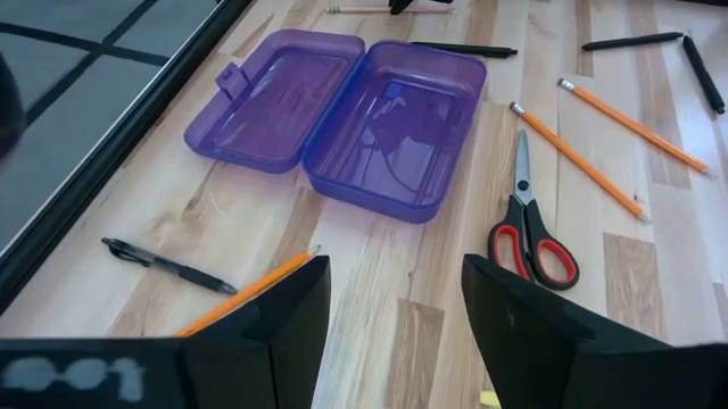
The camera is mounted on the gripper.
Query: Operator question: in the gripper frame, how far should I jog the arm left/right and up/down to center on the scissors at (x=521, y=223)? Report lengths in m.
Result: It's 0.13 m right and 0.07 m down.
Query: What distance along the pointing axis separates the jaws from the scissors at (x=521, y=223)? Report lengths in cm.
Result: Approximately 22 cm.
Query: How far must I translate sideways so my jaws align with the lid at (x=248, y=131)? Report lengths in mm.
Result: Roughly 143 mm left for the lid at (x=248, y=131).
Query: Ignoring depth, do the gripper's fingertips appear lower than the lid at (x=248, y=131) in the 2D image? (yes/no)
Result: Yes.
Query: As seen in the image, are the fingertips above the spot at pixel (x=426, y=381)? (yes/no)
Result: Yes.
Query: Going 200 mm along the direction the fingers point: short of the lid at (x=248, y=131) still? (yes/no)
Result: yes
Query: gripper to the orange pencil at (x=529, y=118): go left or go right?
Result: Confirmed: right.
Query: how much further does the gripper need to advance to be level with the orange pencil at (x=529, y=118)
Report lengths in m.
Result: That'd be 0.33 m.
